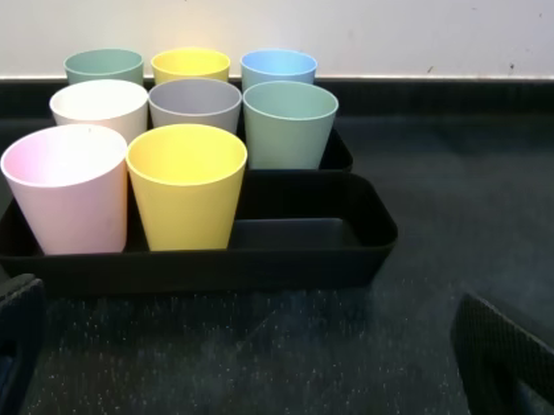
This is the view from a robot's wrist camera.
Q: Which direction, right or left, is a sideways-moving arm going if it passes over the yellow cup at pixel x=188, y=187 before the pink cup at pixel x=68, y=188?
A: left
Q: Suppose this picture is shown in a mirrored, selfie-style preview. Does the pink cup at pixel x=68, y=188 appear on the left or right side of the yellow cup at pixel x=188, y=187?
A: right
